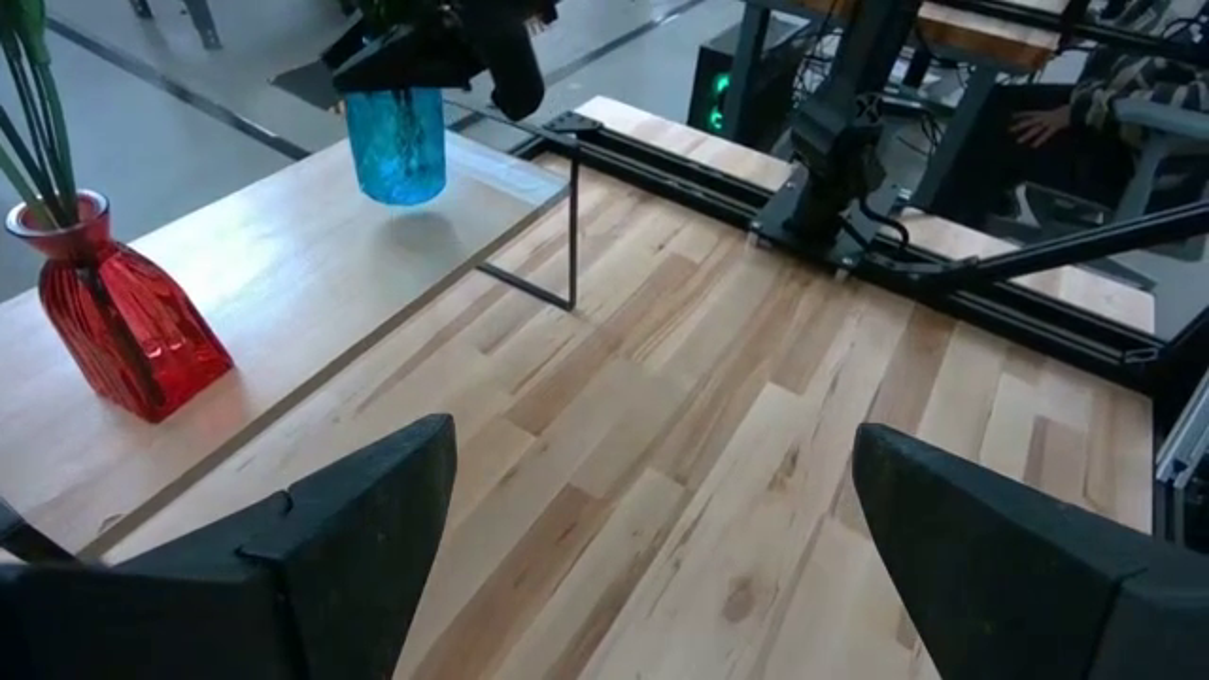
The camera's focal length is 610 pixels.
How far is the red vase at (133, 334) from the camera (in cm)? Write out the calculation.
Real size ≈ 10.2 cm
Edge pixels: (57, 230), (184, 403)
Apparent size = √((184 - 57)² + (403 - 230)²) = 215 px
Depth = focal length · real size / apparent size = 610 · 10.2 / 215 = 28.9 cm
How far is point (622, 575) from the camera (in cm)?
43.2
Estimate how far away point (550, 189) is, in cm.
49.8
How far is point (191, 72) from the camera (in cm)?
276.5
